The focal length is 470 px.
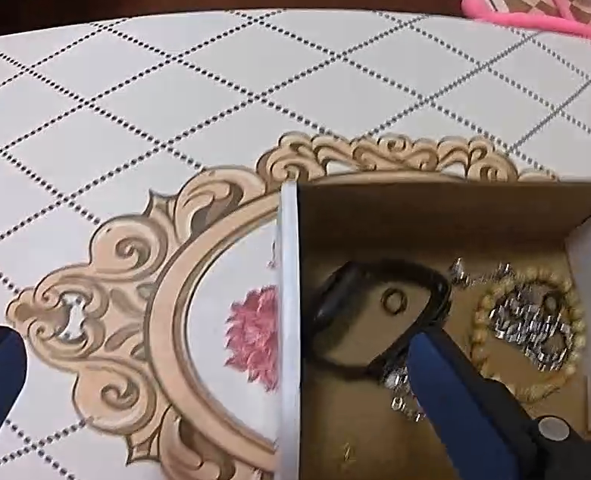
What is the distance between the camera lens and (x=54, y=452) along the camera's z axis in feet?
0.614

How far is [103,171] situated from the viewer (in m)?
0.243

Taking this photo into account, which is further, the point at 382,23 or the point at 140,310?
the point at 382,23

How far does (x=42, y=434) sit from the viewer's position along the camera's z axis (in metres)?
0.189

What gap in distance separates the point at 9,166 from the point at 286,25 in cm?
20.4

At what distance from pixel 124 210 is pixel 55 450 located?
132mm

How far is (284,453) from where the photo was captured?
136 millimetres

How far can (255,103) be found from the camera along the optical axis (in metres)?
0.267

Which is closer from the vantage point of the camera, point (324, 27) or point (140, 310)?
point (140, 310)

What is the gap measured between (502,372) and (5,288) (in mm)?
264

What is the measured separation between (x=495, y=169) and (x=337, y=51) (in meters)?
0.126

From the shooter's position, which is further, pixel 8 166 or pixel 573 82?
pixel 573 82

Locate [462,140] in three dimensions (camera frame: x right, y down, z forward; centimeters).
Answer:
(10.4, -5.8, 26.9)

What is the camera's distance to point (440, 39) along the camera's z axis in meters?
0.299

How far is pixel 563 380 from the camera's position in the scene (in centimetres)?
21.4

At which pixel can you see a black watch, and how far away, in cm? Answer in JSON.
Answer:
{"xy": [370, 316], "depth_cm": 22.4}

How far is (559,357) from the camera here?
0.718ft

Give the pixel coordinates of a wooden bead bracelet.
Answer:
(483, 323)

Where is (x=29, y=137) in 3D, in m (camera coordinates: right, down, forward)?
(-0.162, -0.062, 0.247)
